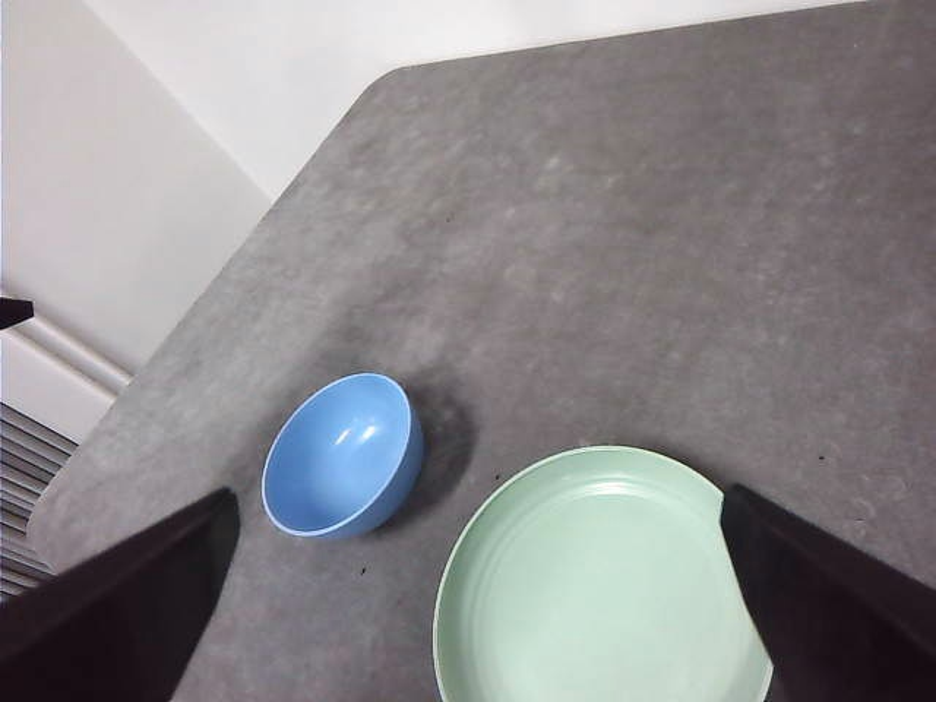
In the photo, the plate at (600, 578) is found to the right of the gripper.
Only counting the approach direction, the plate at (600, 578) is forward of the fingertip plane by 22.1 centimeters.
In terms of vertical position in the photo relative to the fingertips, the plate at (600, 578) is further down.
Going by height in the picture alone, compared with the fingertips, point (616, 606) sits lower.
